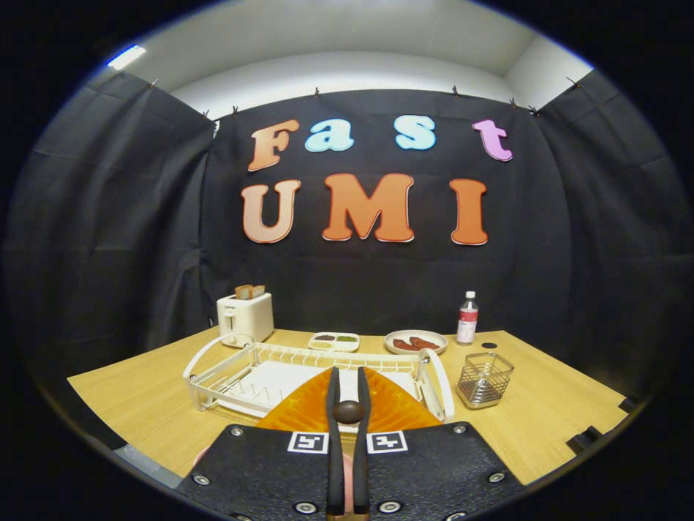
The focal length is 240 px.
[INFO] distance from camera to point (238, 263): 98 cm
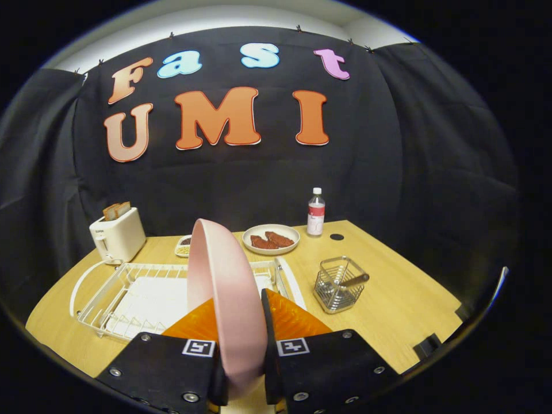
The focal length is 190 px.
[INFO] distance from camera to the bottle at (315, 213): 65 cm
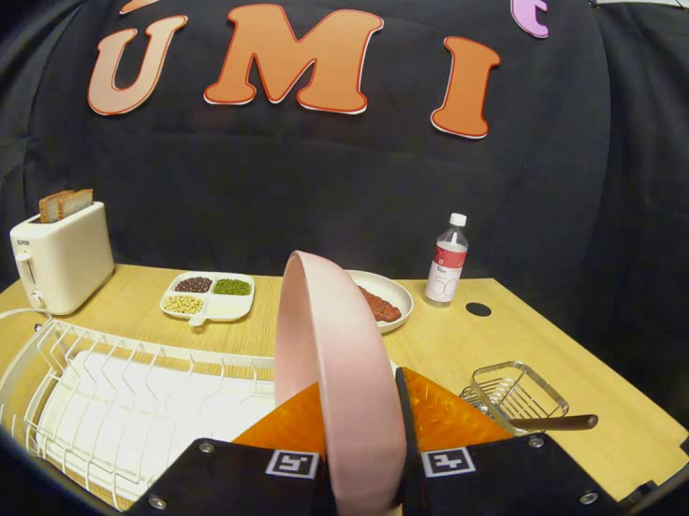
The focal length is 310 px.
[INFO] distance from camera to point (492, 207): 69 cm
